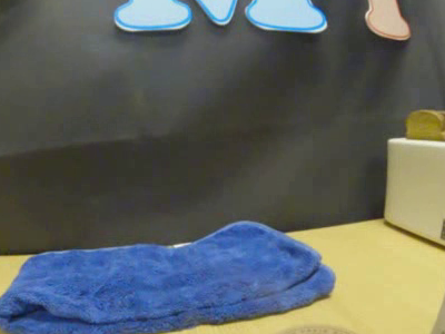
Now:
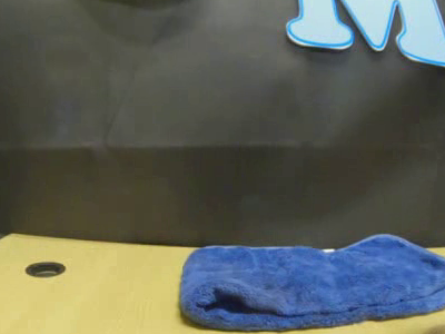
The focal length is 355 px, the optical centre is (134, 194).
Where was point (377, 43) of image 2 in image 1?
[221, 17]
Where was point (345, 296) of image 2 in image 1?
[168, 299]
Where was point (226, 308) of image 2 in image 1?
[33, 318]
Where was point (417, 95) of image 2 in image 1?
[277, 66]
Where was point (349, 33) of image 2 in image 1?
[187, 11]
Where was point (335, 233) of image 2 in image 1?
[199, 224]
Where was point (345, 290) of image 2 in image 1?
[171, 291]
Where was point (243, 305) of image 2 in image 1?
[48, 314]
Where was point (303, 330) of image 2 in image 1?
out of view
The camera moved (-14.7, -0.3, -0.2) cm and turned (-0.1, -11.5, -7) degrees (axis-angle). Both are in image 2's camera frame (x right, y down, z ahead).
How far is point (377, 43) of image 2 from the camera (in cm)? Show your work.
Same point in image 1: (221, 17)
Lens distortion: too large to triangulate
Estimated depth ≈ 47.7 cm
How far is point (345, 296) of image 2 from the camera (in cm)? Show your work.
Same point in image 1: (168, 299)
Lens distortion: too large to triangulate
Estimated depth ≈ 33.3 cm
